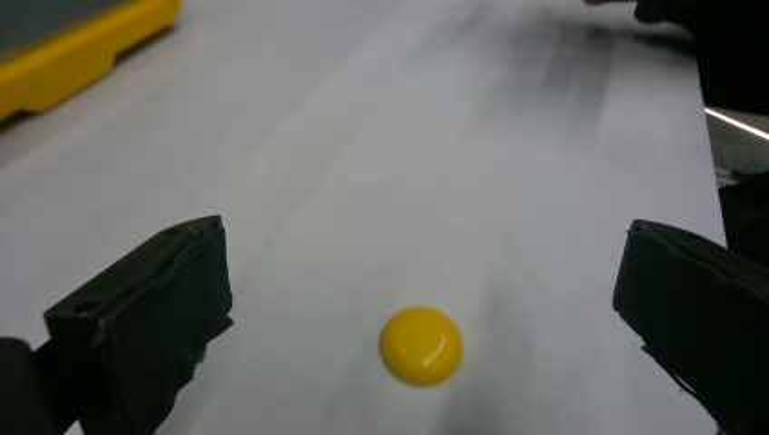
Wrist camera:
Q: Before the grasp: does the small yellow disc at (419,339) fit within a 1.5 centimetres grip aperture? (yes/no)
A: no
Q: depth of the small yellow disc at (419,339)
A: 0.14 metres from the camera.
